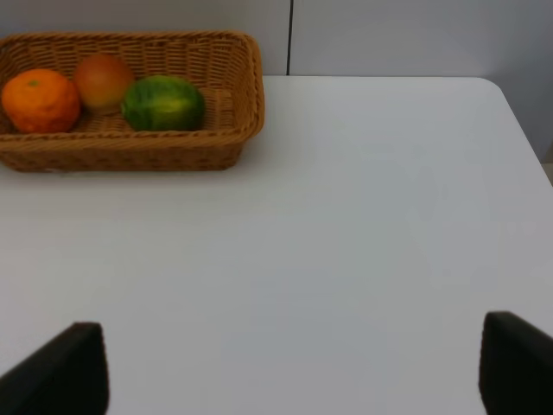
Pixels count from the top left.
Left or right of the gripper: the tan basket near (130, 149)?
left

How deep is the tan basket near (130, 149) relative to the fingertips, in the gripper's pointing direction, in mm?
about 368 mm

